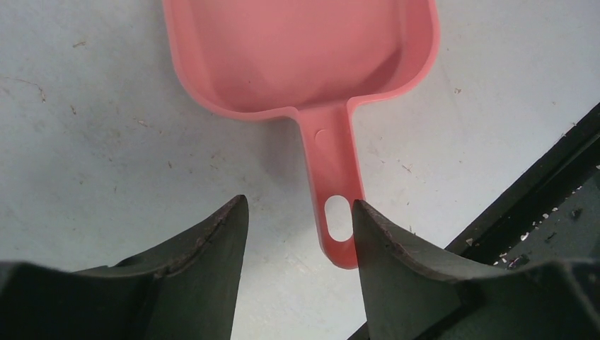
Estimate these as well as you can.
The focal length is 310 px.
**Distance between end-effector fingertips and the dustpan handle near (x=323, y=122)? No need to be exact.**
2 inches

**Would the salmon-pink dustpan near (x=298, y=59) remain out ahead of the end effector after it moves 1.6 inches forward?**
Yes

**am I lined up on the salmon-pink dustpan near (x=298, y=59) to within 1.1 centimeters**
No

